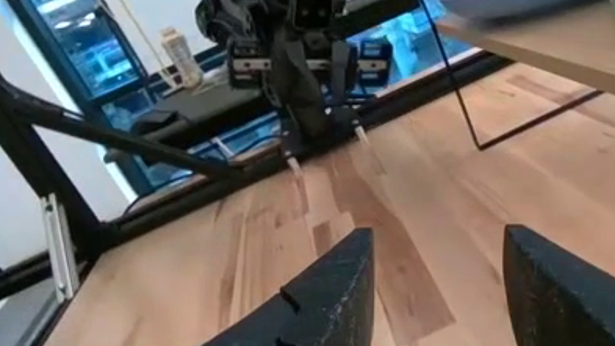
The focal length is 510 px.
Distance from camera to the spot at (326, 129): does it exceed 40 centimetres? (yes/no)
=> yes
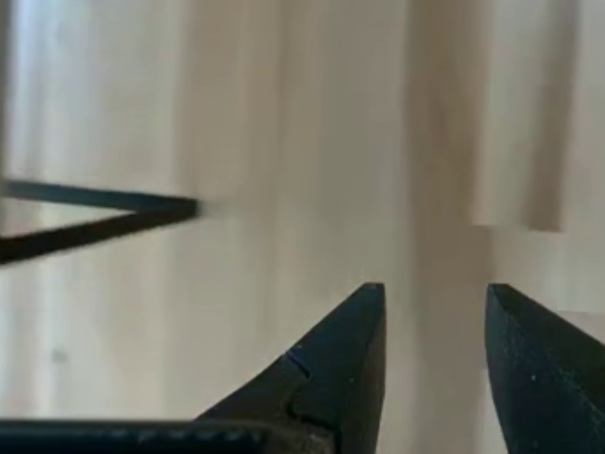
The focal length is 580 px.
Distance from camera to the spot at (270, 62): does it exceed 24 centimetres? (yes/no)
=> yes
